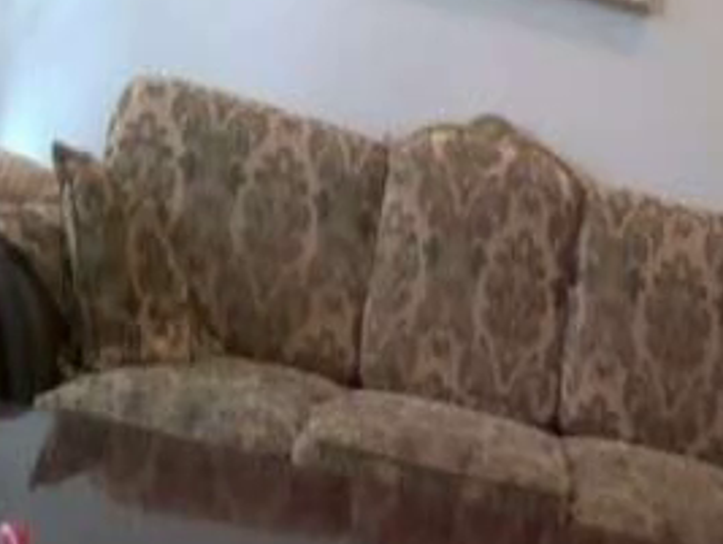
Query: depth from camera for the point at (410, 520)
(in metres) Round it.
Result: Its depth is about 1.3 m.
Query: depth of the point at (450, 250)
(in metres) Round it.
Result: About 2.4 m.
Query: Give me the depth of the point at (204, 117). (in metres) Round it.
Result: It's 2.5 m away.
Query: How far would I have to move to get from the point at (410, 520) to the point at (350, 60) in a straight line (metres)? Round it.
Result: The distance is about 1.6 m.
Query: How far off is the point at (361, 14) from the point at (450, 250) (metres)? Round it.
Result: Estimated: 0.7 m.
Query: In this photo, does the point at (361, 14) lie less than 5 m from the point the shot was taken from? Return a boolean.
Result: True
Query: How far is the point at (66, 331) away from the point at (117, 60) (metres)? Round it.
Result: About 1.0 m.
